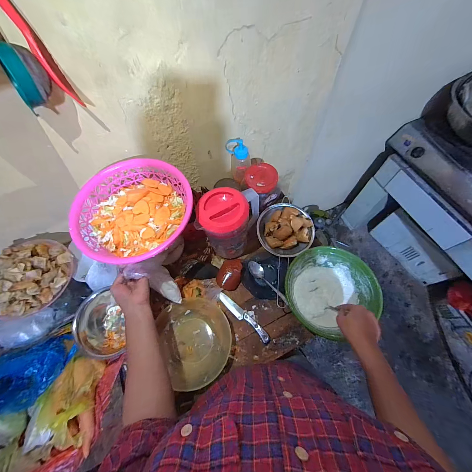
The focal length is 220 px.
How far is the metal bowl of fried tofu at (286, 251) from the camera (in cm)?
67.3
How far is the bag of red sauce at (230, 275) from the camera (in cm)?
66.6
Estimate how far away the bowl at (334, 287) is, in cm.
61.1
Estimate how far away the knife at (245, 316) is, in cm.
62.6
